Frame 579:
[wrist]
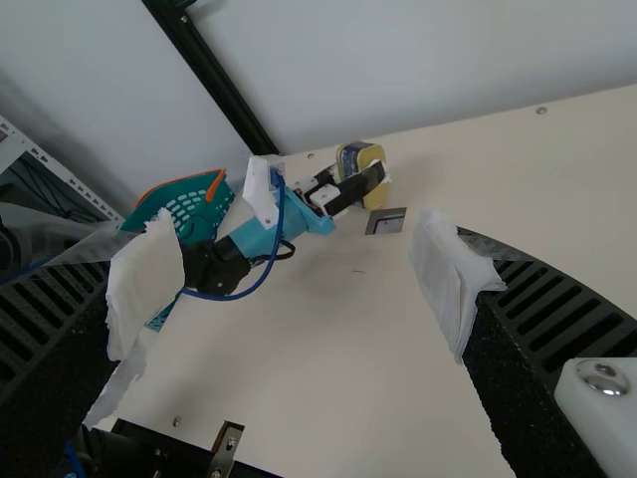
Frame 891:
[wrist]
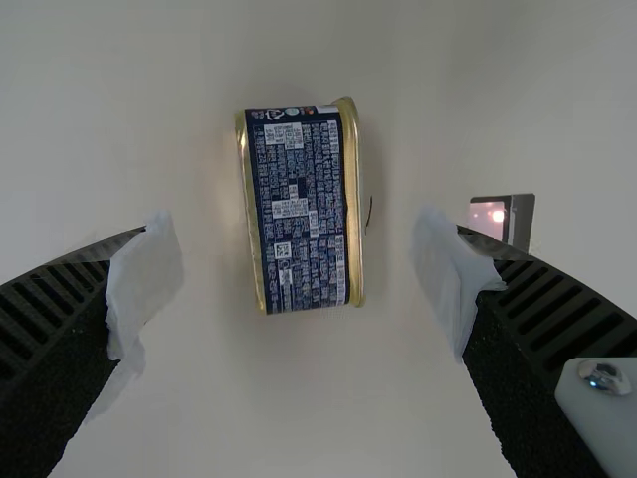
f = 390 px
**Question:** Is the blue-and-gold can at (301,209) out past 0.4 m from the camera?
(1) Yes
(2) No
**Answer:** (2) No

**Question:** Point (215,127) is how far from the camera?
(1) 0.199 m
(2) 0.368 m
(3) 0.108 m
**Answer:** (1) 0.199 m

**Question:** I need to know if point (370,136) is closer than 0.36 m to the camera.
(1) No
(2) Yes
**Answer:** (2) Yes

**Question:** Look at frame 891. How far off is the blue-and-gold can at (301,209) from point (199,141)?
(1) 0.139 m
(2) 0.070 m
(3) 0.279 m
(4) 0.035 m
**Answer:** (2) 0.070 m

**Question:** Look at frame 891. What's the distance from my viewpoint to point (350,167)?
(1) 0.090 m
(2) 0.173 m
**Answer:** (2) 0.173 m

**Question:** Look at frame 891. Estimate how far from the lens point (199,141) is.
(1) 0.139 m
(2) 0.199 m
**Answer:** (2) 0.199 m

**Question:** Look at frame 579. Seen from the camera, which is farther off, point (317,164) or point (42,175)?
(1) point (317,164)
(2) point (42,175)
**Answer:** (2) point (42,175)

